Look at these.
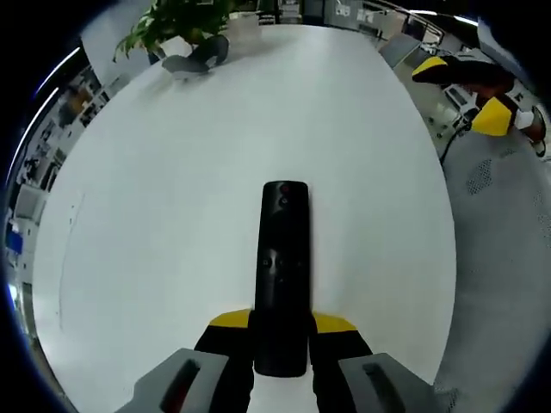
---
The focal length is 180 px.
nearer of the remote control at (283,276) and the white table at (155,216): The remote control
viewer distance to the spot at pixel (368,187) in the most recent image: 16.2 cm
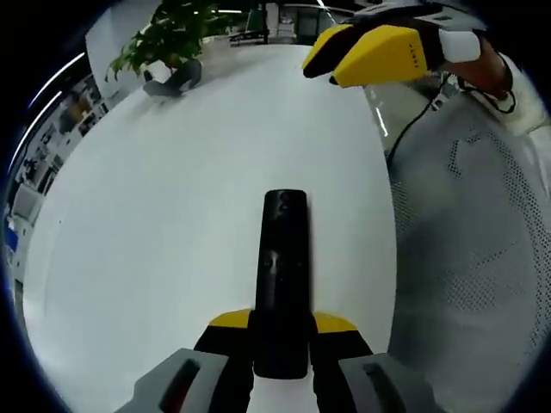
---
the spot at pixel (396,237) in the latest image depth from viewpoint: 15.7 cm
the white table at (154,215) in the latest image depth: 16.2 cm
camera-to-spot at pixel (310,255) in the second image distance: 14.6 cm
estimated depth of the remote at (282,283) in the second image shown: 11.0 cm
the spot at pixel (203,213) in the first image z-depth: 15.6 cm
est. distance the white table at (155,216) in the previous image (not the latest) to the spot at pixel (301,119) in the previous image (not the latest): 20.3 cm
